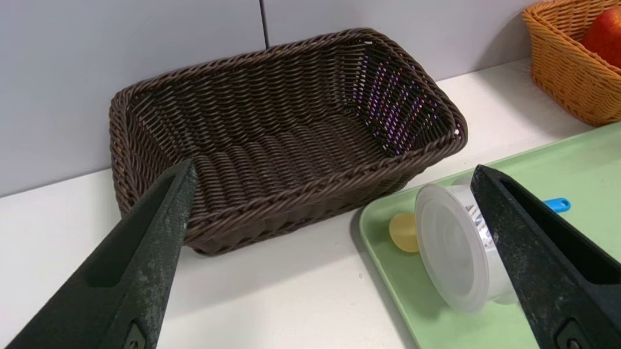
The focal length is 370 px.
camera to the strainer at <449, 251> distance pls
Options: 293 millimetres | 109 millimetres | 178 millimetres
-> 293 millimetres
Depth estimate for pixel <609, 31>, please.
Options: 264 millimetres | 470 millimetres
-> 470 millimetres
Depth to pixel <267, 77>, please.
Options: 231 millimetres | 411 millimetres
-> 411 millimetres
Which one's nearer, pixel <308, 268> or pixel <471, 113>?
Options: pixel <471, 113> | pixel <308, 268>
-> pixel <308, 268>
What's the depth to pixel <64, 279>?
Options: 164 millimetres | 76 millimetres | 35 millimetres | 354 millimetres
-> 354 millimetres
